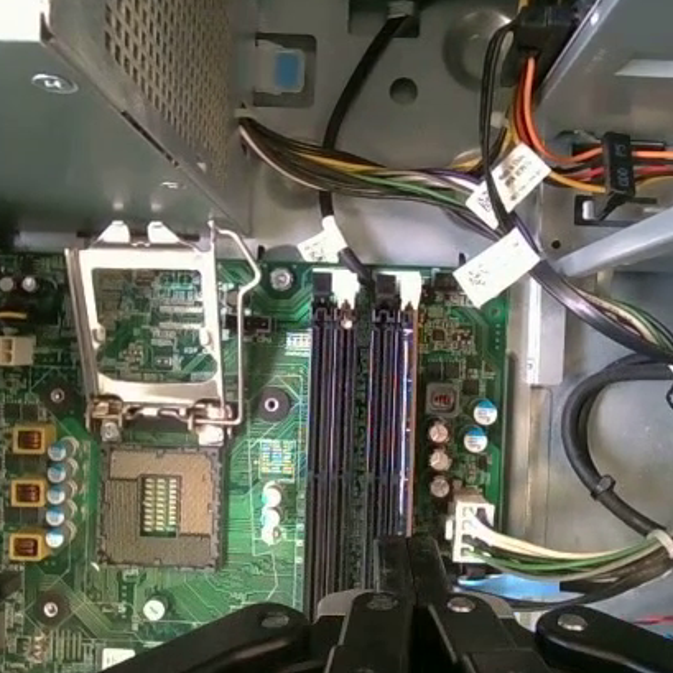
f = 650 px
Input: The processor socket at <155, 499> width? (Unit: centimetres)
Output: Around 4.1 cm
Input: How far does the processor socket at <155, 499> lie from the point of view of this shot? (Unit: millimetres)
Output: Around 227 mm
